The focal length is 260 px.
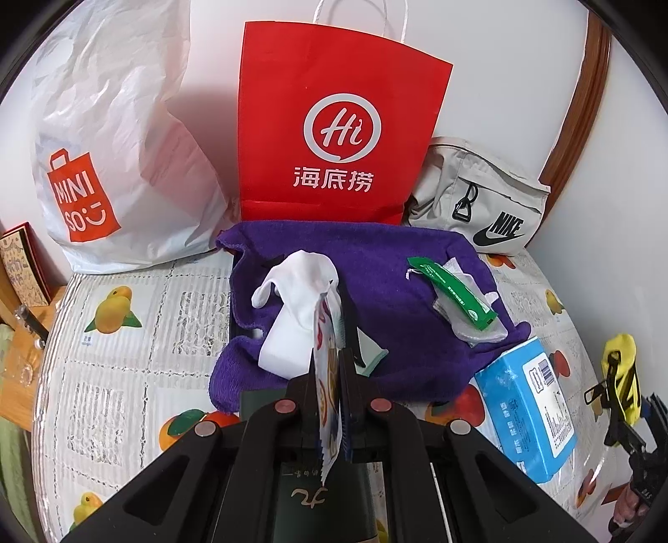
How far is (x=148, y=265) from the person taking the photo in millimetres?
245

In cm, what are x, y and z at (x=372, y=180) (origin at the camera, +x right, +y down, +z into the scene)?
(5.2, -13.6, 29.3)

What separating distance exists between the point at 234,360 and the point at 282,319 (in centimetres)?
5.2

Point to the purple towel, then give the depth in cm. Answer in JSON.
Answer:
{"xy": [376, 292], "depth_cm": 30.0}

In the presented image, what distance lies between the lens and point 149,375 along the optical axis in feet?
0.62

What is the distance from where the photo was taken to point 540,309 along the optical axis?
0.36 m

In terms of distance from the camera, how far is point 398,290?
307 mm

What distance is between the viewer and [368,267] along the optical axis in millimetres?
322

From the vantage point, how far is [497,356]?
0.23 metres

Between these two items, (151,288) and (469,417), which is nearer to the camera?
(469,417)

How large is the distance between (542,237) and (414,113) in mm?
598

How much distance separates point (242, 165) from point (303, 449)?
28.5cm

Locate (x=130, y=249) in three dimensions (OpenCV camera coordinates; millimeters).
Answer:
(-214, -43, 211)

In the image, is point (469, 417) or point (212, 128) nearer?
point (469, 417)

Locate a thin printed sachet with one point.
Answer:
[328,393]

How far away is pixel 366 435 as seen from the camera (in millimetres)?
71

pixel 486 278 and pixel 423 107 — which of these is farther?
pixel 486 278

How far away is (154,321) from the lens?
223 mm

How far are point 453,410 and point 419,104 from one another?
0.34 metres
